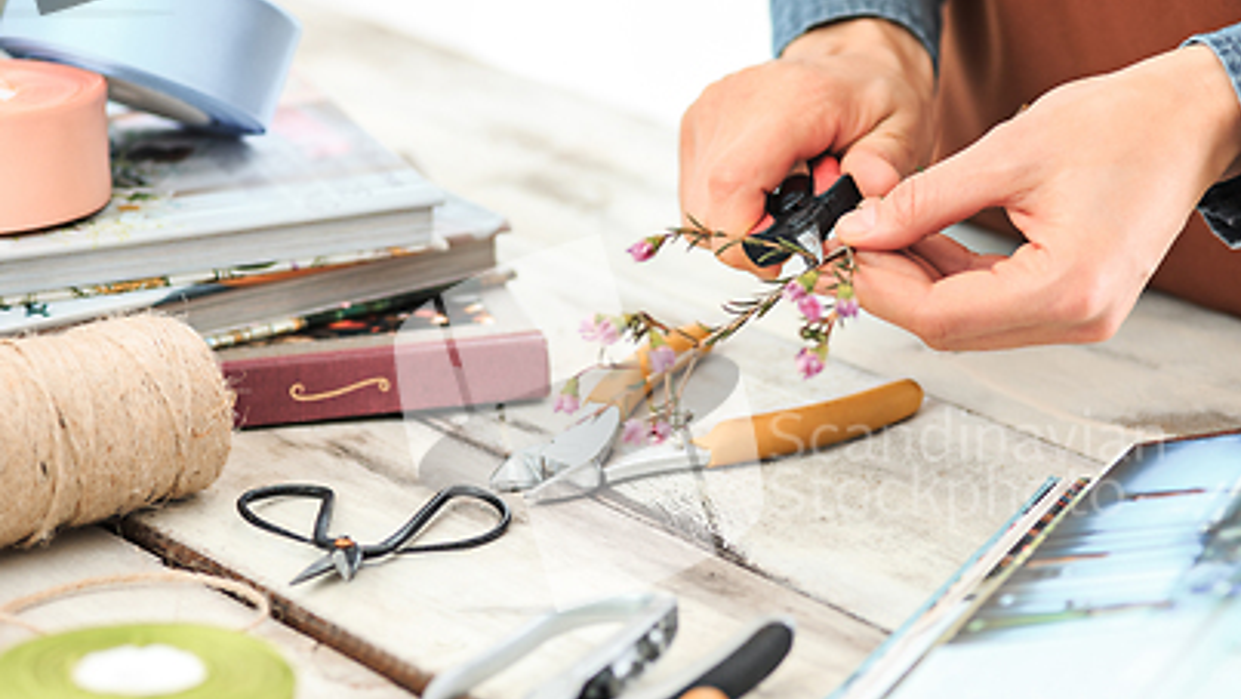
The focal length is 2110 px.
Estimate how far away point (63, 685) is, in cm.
67.6
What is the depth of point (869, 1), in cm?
109.7
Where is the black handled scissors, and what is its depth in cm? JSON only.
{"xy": [358, 552], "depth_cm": 82.4}
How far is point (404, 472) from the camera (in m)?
0.91
